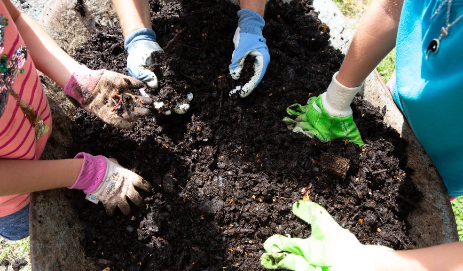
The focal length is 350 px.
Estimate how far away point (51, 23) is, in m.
0.80
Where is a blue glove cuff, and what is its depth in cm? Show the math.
Position in the image: (139, 37)
Edges: (123, 43), (154, 32)
Apparent span = sqrt((154 - 123)^2 + (43 - 32)^2) = 33 px
Physical span ≈ 7.4 cm
Distance from the camera = focal length * physical span / apparent span = 350 * 7.4 / 33 = 78.5 cm
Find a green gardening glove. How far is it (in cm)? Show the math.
Position in the image: (326, 115)
Edges: (284, 121), (351, 111)
Apparent span = sqrt((351 - 284)^2 + (121 - 111)^2) = 68 px
Physical span ≈ 14.9 cm
Distance from the camera = focal length * physical span / apparent span = 350 * 14.9 / 68 = 76.7 cm
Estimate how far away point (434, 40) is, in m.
0.56
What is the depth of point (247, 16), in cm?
81.3
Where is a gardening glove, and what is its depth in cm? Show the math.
Position in the image: (249, 47)
Edges: (245, 96), (251, 10)
Apparent span = sqrt((251 - 245)^2 + (96 - 10)^2) = 86 px
Physical span ≈ 19.1 cm
Distance from the camera = focal length * physical span / apparent span = 350 * 19.1 / 86 = 77.7 cm
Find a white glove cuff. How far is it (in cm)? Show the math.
Position in the image: (339, 98)
Edges: (333, 116), (338, 72)
Apparent span = sqrt((338 - 333)^2 + (116 - 72)^2) = 44 px
Physical span ≈ 9.4 cm
Distance from the camera = focal length * physical span / apparent span = 350 * 9.4 / 44 = 74.8 cm
